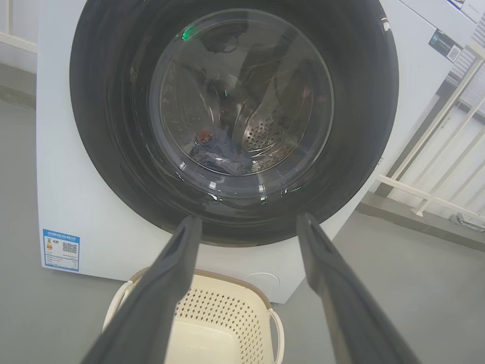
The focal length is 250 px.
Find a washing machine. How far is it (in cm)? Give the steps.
Pixel: (229, 107)
Edges: (37, 151), (398, 151)
Span in the image = 398 - 37 = 361 px
True span ~ 61.8 cm
Depth = focal length * true span / span in the image = 250 * 61.8 / 361 = 42.8 cm
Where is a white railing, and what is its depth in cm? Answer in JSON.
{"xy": [483, 182], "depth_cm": 171.4}
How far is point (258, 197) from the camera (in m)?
0.48
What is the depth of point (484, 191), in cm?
174.6
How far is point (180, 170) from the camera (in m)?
0.44
